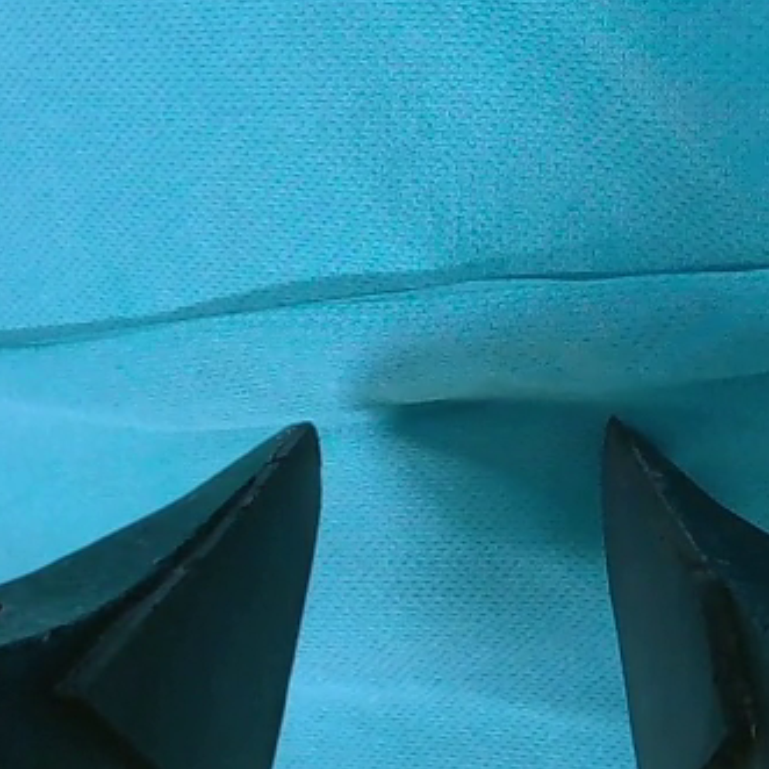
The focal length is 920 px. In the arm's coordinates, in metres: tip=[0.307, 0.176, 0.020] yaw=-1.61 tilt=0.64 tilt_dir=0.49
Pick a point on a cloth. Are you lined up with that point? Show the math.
Cloth: at (442, 121)
Spot straight below the gripper: (472, 435)
Offset right in the picture ≈ -0.005 m
Offset up in the picture ≈ 0.052 m
Picture right, in the arm's axes = (cos(yaw), sin(yaw)) = (cos(-1.61), sin(-1.61)) = (-0.039, -0.999)
Picture up, in the arm's axes = (-sin(yaw), cos(yaw)) = (0.999, -0.039)
Move = offset right * picture right + offset up * picture up = -0.005 * (-0.039, -0.999) + 0.052 * (0.999, -0.039) = (0.052, 0.003) m
New position = tip + move = (0.307, 0.176) + (0.052, 0.003) = (0.359, 0.179) m
Distance to move = sqrt(0.052^2 + 0.003^2) = 0.052 m
Lined up (within 0.02 m)? 0.052 >= 0.02, so no
